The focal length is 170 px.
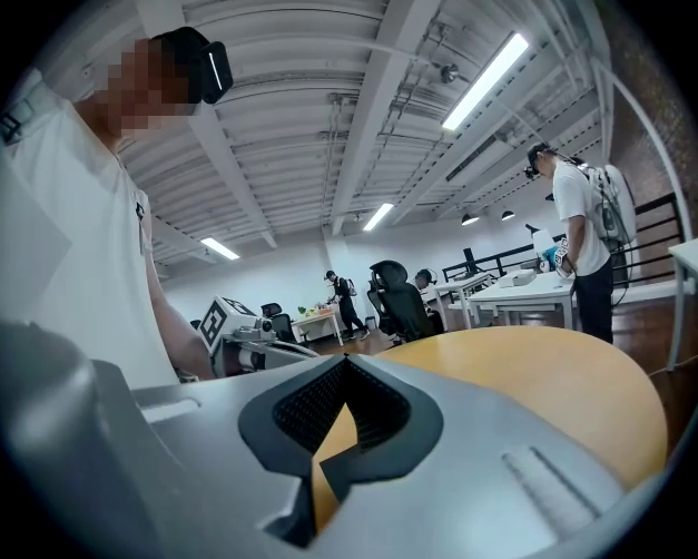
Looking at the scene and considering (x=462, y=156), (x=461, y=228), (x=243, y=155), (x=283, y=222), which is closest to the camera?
(x=243, y=155)

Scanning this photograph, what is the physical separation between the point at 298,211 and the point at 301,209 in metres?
0.062

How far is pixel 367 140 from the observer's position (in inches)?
64.31

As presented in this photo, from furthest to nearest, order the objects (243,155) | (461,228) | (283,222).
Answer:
(461,228) → (283,222) → (243,155)

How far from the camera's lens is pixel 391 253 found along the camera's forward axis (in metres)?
4.263

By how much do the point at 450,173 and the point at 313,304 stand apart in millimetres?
4193

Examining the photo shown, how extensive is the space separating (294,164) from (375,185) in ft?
5.483

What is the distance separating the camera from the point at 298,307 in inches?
151.91

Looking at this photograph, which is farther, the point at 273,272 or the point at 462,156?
the point at 273,272

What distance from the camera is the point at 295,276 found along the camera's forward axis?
155.24 inches

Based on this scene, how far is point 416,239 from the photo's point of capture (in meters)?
4.364

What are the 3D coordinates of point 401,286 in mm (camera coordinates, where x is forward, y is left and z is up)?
(860, -275, -39)

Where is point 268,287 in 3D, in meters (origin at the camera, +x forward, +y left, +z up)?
(3.809, 1.923, -0.204)

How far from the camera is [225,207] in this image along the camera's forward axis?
2414mm

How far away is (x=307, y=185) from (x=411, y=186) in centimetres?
226.7

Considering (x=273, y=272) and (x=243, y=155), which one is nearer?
(x=243, y=155)

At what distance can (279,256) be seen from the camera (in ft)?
12.902

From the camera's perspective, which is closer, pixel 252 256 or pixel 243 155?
pixel 243 155

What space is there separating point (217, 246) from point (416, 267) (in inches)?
179.50

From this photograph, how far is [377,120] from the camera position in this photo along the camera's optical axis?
1.359 m

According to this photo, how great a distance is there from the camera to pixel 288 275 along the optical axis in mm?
3921

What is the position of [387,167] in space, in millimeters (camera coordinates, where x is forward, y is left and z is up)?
(2571, -680, 1960)

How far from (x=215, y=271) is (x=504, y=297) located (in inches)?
205.43
